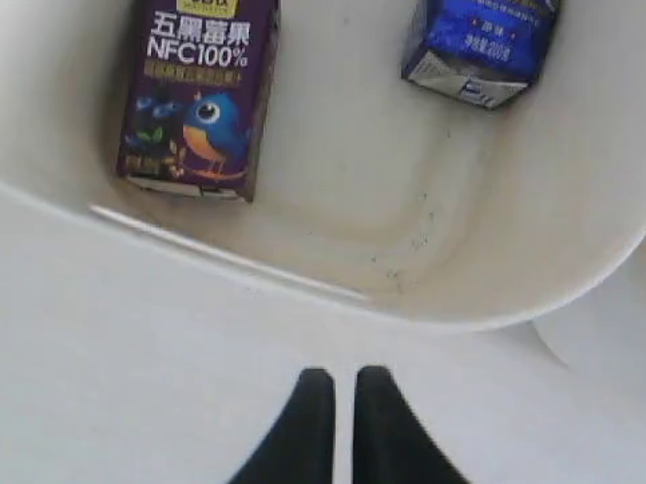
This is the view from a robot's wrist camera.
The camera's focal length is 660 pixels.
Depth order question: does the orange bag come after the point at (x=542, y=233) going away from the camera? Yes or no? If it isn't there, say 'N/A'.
N/A
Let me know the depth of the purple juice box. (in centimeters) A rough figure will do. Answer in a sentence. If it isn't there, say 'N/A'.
The camera is separated from the purple juice box by 24 cm.
